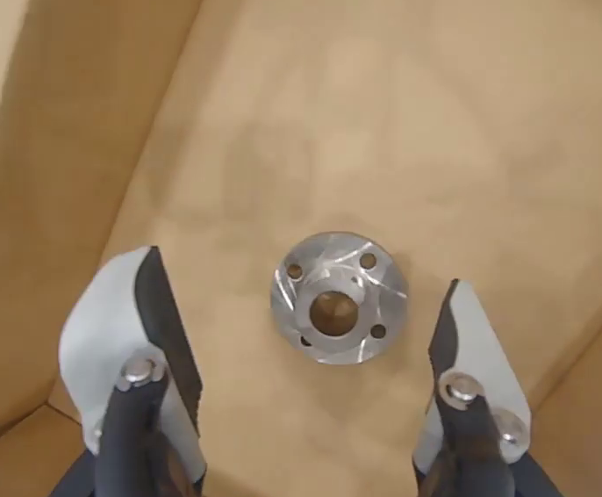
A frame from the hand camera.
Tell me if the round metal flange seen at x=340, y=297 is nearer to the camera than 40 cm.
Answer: yes
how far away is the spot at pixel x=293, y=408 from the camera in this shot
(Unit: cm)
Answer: approx. 19.2 cm
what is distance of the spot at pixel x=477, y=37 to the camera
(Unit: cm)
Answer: approx. 15.7 cm
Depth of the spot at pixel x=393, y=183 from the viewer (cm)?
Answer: approx. 17.0 cm
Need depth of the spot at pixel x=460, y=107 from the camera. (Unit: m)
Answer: approx. 0.162 m
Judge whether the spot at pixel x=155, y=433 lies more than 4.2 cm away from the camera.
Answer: yes
